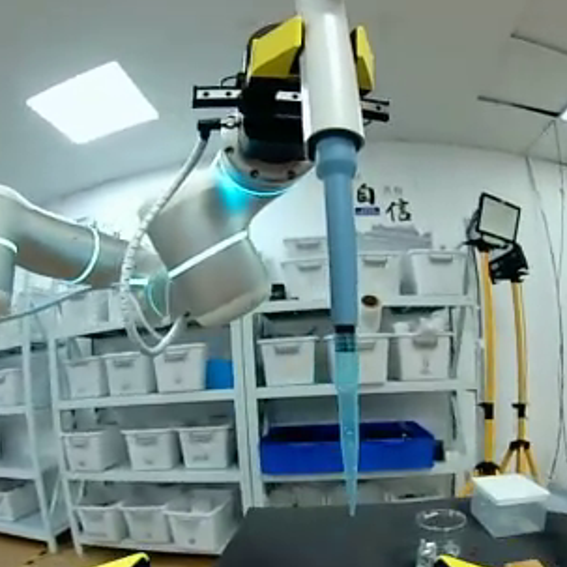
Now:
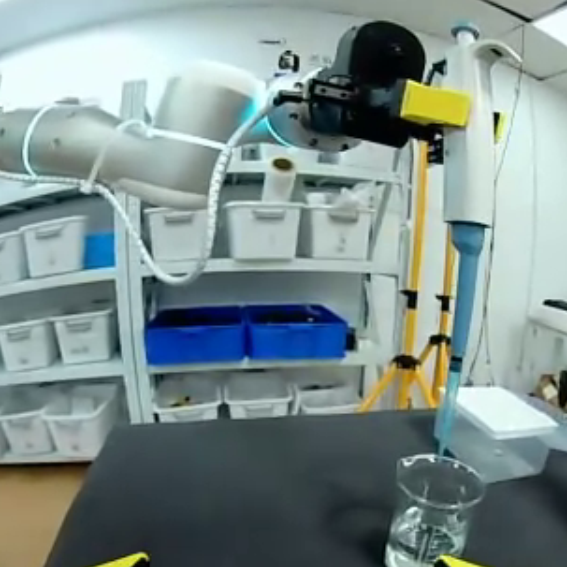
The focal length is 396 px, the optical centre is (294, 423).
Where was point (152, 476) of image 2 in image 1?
[280, 534]
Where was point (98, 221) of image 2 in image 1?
[218, 349]
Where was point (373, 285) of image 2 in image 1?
[459, 401]
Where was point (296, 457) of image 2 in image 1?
[374, 526]
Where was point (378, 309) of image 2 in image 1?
[464, 422]
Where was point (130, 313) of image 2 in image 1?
[247, 428]
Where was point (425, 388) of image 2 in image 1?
hidden
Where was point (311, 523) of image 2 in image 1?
[377, 557]
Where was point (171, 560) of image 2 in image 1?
out of view
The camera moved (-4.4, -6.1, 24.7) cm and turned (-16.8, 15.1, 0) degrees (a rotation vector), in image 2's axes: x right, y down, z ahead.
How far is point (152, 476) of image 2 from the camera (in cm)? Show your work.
Match in image 1: (280, 534)
Lens distortion: too large to triangulate
Depth by eye ≈ 40.4 cm
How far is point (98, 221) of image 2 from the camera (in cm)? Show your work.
Match in image 1: (218, 349)
Lens distortion: too large to triangulate
Depth by eye ≈ 167.2 cm
